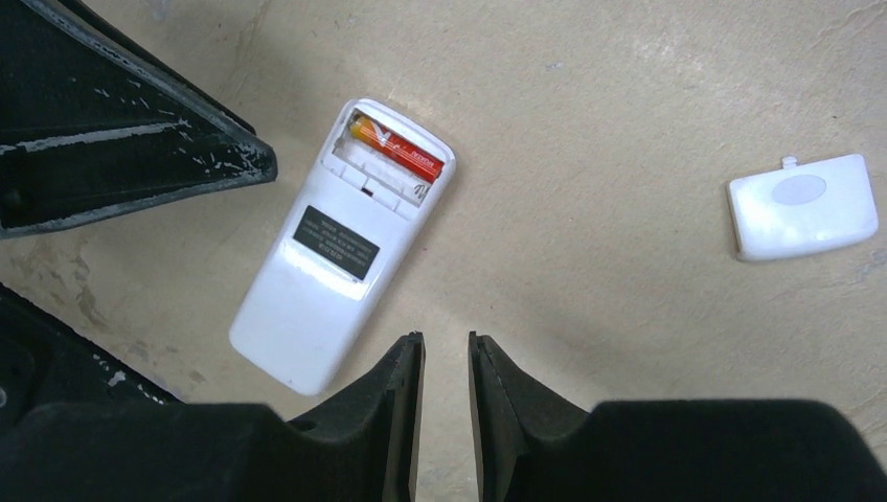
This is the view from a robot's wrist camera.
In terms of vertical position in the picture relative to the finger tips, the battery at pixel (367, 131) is further up.
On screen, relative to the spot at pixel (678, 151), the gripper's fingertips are lower.
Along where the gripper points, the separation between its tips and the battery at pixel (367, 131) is 0.087 meters.
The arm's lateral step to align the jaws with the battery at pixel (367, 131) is 0.033 meters to the left.
